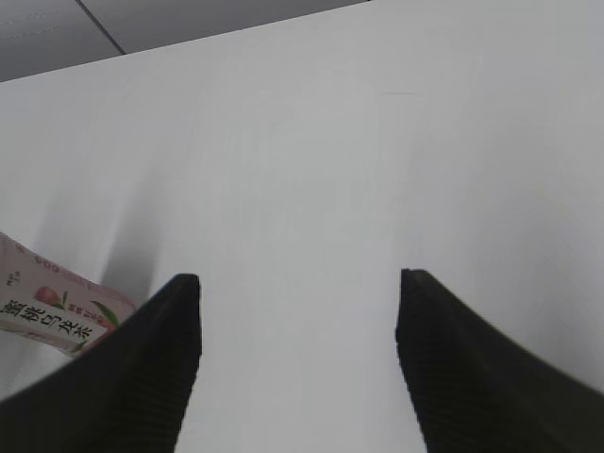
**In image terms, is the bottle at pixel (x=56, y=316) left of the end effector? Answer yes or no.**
Yes.

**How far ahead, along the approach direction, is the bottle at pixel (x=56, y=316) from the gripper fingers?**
17.3cm.

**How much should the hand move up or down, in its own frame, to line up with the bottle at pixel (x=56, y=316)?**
Down by 13.1cm.

